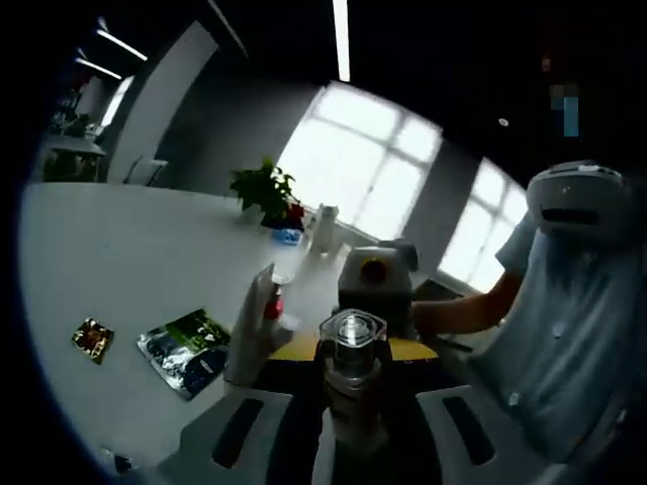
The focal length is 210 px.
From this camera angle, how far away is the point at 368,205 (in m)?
2.407

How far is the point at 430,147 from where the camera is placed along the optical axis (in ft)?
7.557

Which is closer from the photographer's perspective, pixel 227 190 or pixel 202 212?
pixel 202 212

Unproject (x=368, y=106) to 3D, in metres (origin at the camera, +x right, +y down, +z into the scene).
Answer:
(0.288, -1.745, 2.207)

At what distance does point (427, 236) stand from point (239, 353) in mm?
2503

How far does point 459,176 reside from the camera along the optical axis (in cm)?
229.5

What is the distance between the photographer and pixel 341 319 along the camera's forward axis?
4.40 inches

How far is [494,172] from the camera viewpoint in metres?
2.273

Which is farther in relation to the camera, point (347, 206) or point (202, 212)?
point (347, 206)

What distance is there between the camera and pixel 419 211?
7.774 ft

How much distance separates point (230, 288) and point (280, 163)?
86.82 inches

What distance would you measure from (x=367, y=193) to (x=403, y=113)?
1175 mm

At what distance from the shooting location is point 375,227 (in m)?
2.446

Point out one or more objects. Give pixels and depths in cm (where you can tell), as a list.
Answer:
- pale tube (252,323): 17.1 cm
- light shirt (571,323)
- green-and-black sachet (184,351): 20.9 cm
- red-accented clear bottle (272,303)
- small gold packet (92,338)
- white bottle (324,228): 108.4 cm

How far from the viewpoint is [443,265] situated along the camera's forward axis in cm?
245.1

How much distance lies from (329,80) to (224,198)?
2017mm

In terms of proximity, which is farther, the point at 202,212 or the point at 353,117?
the point at 353,117

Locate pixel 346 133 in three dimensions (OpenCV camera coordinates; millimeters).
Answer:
(14, -1346, 2263)
